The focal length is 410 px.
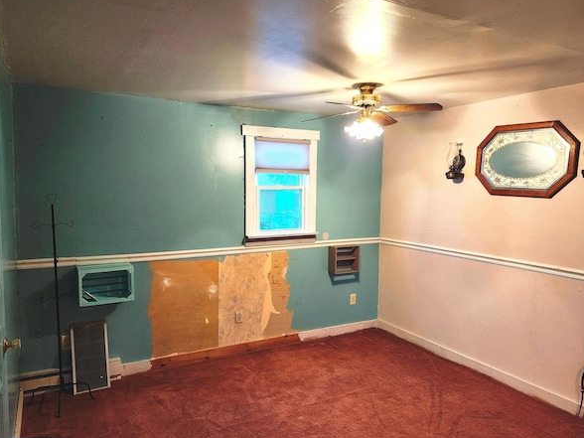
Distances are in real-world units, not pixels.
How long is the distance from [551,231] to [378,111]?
162 cm

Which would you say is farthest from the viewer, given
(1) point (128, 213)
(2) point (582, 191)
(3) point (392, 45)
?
(1) point (128, 213)

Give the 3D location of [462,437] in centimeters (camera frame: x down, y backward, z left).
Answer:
(146, -270, -113)

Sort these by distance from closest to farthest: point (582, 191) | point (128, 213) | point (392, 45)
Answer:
1. point (392, 45)
2. point (582, 191)
3. point (128, 213)

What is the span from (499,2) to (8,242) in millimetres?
2844

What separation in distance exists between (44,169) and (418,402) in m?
3.40

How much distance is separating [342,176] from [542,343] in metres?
2.41

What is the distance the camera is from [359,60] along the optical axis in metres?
2.39

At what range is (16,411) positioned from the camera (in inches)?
103

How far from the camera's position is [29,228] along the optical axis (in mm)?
3095

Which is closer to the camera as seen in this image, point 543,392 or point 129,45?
point 129,45

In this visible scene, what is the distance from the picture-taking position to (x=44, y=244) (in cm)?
315

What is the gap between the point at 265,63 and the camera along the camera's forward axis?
8.06ft

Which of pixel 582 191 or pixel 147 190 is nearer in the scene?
pixel 582 191

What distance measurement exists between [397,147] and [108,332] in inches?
134

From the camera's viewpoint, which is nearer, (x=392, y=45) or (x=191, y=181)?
(x=392, y=45)

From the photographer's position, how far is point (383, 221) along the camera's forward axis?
4.72 m

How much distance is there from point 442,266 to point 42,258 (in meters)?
3.54

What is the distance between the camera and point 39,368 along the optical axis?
3.18 m

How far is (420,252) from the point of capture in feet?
14.0

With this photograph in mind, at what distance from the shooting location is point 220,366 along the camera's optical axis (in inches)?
146

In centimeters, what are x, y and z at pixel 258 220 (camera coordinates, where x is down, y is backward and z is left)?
(2, -410, 33)

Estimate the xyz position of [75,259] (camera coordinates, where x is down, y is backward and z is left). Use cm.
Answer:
(33, -327, 174)
